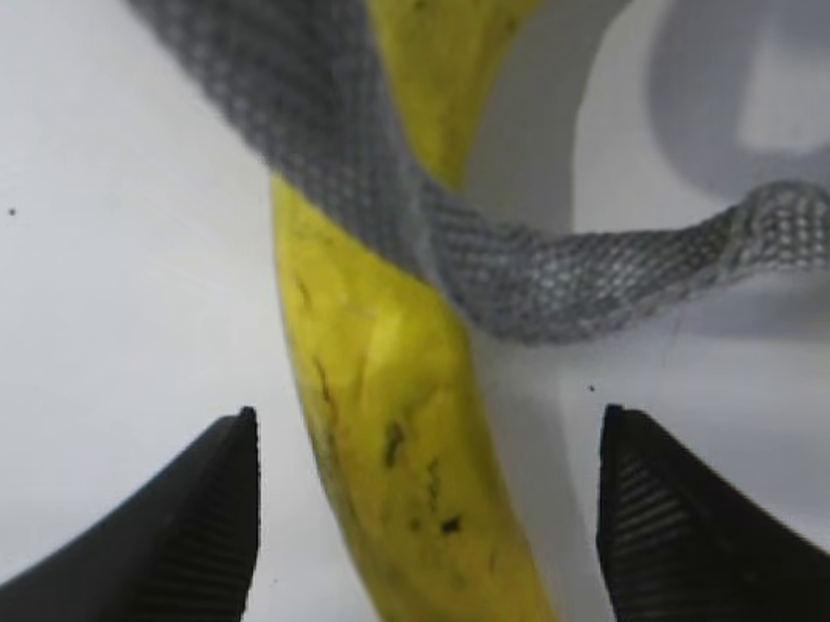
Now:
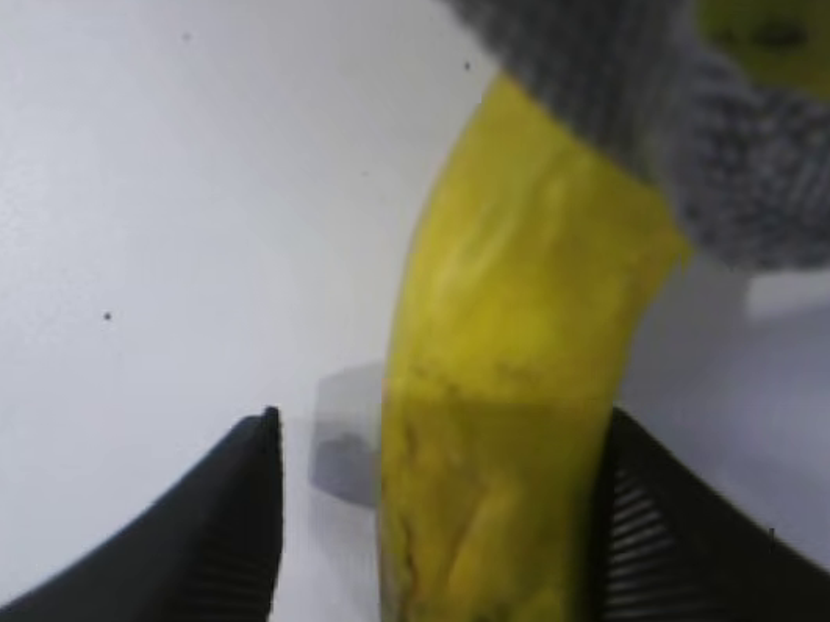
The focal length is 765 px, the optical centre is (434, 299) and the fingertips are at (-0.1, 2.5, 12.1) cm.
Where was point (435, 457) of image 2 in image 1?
[326, 300]
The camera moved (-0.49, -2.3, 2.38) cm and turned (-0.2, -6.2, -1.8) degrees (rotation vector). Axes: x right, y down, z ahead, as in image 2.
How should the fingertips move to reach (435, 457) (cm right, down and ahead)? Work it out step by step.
Same point in image 1: (326, 300)
Lens distortion: small
Corrected for the turn = (326, 300) rotated by (0.2, 6.2, 1.8) degrees = (410, 295)
Shift in y = 295 - 457 = -162 px
Pixels from centre = 295 - 299 = -4 px
Depth = (focal length × move down - pixels from centre × move ahead) / shift = (765 × (-2.3) - (-4) × 2.38) / (-162) = (-1759.5 - (-9.52)) / (-162) = -1749.98 / (-162) = 10.8 cm
Right of the camera = (x - centre x) × depth / focal length = (435 - 434) × 10.8 / 765 = 0.0 cm
Down from the camera = (y - centre y) × depth / focal length = (457 - 299) × 10.8 / 765 = 2.2 cm
Offset = (right, down, depth) - fingertips = (0.0, 2.2, 10.8) - (-0.1, 2.5, 12.1) = (0.1, -0.3, -1.3) cm
Between the fingers? yes
